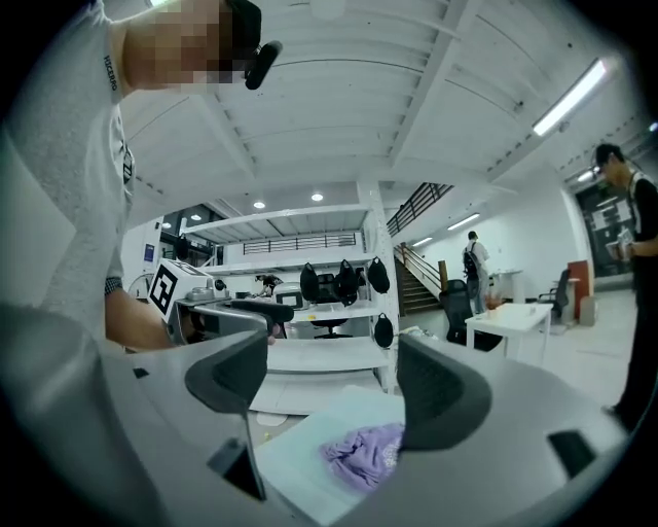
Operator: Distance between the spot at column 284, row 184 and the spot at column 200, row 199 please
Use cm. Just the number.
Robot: 133.7
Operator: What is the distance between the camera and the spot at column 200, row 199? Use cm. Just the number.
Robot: 185.2
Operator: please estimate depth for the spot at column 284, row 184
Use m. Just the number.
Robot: 1.919
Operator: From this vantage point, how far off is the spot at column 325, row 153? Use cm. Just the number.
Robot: 179.7
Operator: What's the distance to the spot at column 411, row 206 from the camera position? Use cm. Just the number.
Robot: 485.5
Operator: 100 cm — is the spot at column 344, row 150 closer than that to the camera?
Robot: No
